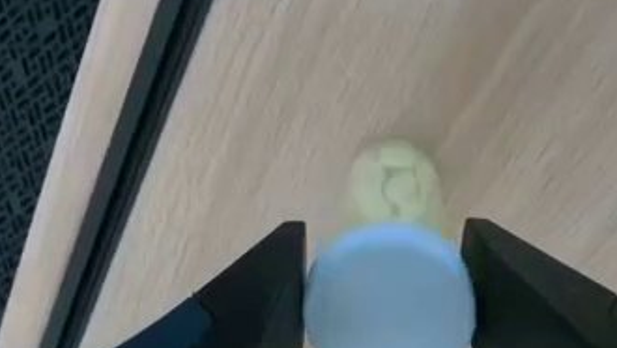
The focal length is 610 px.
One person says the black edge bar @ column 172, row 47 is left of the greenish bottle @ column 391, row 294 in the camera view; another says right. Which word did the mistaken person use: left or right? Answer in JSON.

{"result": "right"}

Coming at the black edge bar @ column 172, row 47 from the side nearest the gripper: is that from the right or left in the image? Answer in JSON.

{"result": "right"}

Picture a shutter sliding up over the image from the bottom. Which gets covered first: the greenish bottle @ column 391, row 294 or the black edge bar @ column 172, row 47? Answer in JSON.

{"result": "the greenish bottle"}

